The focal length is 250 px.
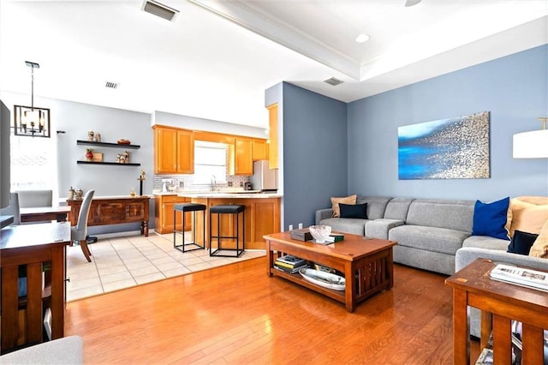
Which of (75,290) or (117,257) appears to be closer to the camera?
(75,290)

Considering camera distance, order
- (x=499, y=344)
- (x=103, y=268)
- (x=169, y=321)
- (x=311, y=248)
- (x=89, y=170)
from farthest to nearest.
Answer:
(x=89, y=170), (x=103, y=268), (x=311, y=248), (x=169, y=321), (x=499, y=344)

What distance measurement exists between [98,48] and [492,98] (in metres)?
5.06

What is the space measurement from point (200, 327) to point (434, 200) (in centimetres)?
353

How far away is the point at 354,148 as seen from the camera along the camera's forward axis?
5.09 meters

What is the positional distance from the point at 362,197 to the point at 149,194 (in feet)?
15.3

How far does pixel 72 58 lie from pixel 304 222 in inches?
160

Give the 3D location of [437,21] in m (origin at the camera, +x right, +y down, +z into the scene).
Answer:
(1.90, -1.87, 2.96)

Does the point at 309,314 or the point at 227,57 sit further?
the point at 227,57

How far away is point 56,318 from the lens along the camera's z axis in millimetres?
1580

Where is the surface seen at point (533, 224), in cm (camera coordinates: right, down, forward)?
(258, 42, 253)

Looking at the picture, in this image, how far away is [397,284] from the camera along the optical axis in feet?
9.03

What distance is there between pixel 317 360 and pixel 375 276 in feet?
3.86

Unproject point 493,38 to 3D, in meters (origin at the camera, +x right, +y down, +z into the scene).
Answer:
(2.44, -1.60, 2.82)

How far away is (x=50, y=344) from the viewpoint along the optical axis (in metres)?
0.85

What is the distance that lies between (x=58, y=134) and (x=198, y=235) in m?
3.39

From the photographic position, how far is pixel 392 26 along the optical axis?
3.01 metres

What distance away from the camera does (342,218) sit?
4.22 metres

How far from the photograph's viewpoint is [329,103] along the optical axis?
488cm

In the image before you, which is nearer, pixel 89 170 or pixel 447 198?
pixel 447 198

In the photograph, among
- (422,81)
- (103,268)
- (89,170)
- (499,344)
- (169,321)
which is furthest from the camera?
(89,170)

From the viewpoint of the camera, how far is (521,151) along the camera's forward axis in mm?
2473

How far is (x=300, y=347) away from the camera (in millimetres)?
1707
